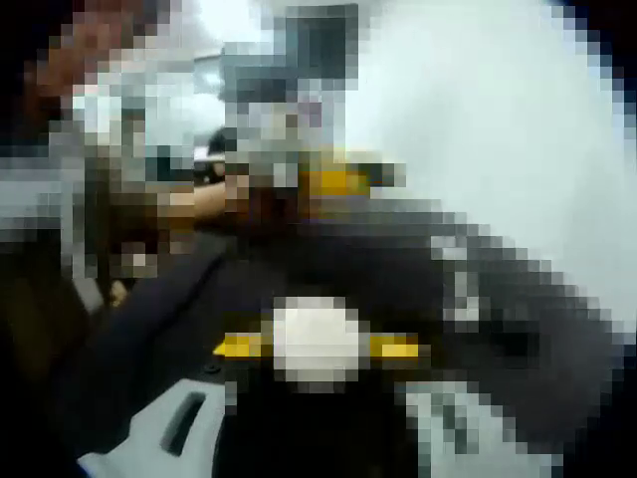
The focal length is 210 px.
What distance is the surface at column 482, row 356 from the camera at, in cm?
Answer: 9.3 centimetres
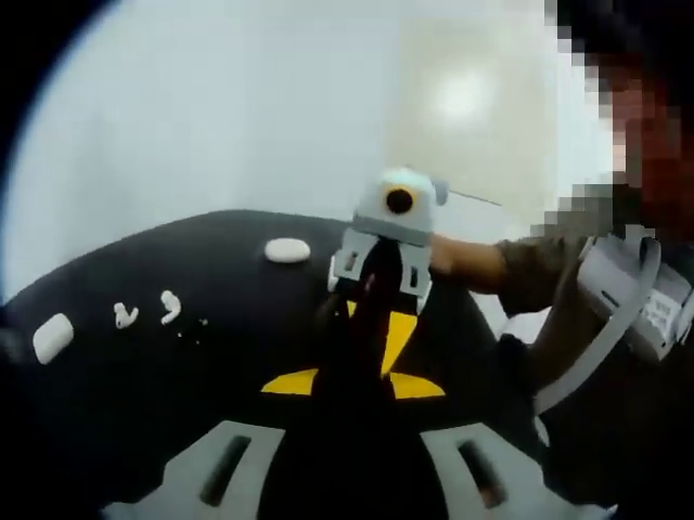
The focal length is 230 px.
What distance is the surface at column 377, row 233 from the camera at, in cm?
Answer: 20.8 centimetres
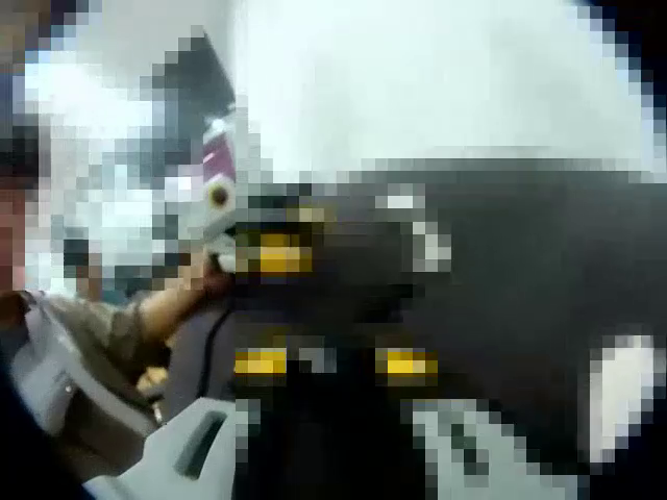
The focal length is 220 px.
What distance is the surface at column 502, row 234 from the camera at, in cm?
Answer: 16.0 centimetres
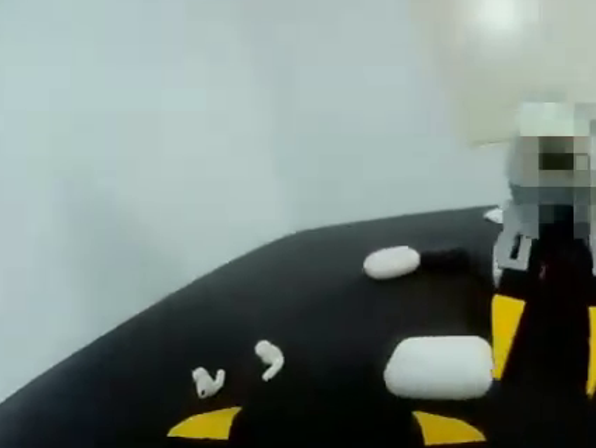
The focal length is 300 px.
What distance is the black desk @ column 333, row 282 from the camera at, in cm?
Answer: 34.5 centimetres
